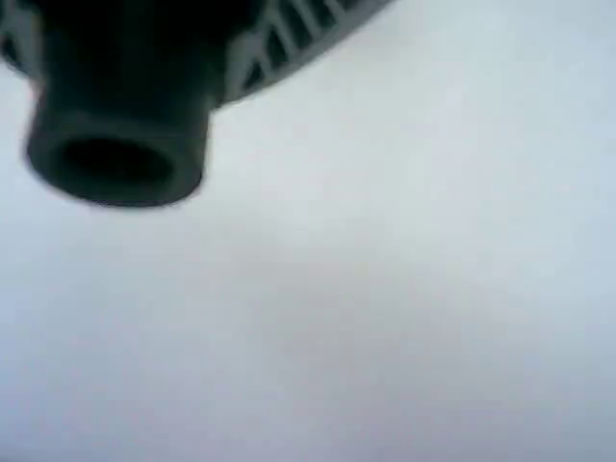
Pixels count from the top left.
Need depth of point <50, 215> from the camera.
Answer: 17.2 cm
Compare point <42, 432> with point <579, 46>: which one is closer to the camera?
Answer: point <579, 46>
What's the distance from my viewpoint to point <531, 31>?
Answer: 14.3 cm
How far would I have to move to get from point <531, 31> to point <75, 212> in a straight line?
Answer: 17.7 cm
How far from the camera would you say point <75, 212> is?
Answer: 17.1 cm
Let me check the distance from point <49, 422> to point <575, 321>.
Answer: 25.0 cm
